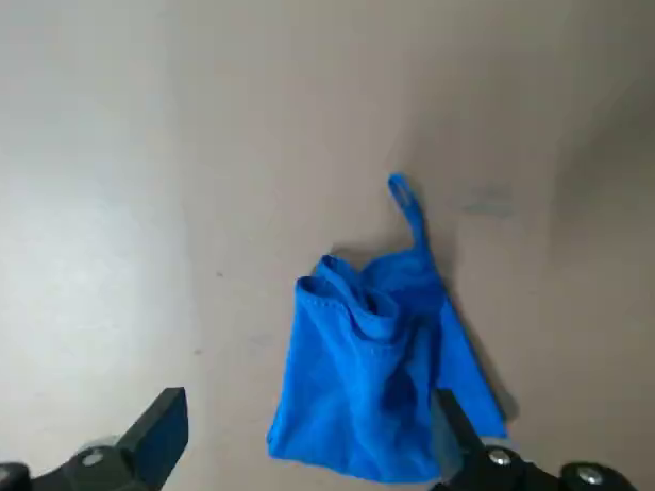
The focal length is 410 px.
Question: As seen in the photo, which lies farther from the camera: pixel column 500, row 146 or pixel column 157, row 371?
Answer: pixel column 157, row 371

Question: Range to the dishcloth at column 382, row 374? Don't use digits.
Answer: twenty-five centimetres

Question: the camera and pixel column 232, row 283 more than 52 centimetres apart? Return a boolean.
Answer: false

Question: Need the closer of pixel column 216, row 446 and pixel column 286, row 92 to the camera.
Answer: pixel column 286, row 92

